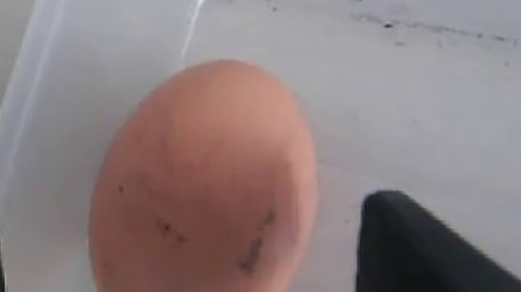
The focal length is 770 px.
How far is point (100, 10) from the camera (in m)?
0.16
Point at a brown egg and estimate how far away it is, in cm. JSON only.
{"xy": [204, 206], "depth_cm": 13.7}
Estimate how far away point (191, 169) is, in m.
0.14
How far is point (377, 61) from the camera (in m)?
0.18
